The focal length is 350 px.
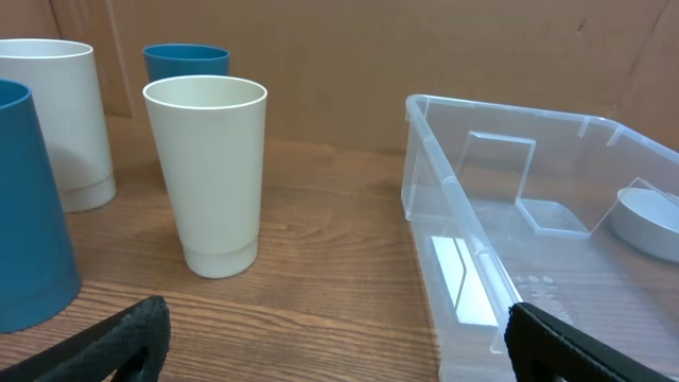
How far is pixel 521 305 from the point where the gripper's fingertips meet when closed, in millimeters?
49

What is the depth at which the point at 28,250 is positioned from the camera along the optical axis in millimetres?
237

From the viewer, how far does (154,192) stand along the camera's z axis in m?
0.432

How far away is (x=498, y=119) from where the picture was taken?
1.389 ft

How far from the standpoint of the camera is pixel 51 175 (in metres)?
0.249

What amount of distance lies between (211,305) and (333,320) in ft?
0.347

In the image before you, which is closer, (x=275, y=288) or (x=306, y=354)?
(x=306, y=354)

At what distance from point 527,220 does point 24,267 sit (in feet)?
1.646

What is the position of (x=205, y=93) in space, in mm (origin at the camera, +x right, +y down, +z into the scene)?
(-118, -85, 298)

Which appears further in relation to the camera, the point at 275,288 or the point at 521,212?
the point at 521,212

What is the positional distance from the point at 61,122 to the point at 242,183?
20.5 centimetres

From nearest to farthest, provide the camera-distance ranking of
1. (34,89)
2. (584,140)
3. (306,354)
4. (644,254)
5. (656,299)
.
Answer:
(306,354) < (34,89) < (656,299) < (644,254) < (584,140)

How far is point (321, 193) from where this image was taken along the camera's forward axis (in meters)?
0.474

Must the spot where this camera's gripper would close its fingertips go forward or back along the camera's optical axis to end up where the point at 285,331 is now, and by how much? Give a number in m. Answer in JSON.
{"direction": "forward", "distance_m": 0.186}

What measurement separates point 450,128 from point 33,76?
423 mm

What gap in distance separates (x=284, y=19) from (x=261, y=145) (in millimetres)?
330

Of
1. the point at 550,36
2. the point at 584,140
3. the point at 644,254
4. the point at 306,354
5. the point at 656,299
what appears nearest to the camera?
the point at 306,354

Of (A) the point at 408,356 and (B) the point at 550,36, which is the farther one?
(B) the point at 550,36

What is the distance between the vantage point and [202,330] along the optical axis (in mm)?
273

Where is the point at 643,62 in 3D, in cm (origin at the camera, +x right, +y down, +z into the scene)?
(44.7, -19.2, 50.4)

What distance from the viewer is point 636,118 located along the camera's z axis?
54.6cm

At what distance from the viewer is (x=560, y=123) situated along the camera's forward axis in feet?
1.393

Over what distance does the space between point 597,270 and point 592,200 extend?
0.321ft

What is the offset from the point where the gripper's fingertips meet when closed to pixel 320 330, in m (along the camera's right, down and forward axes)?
(-0.016, 0.081, 0.190)

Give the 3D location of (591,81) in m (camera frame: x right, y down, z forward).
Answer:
(0.384, -0.170, 0.524)

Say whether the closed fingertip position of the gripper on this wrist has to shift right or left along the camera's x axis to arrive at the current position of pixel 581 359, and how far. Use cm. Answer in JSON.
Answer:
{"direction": "right", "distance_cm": 4.8}

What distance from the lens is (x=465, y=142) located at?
43.7 cm
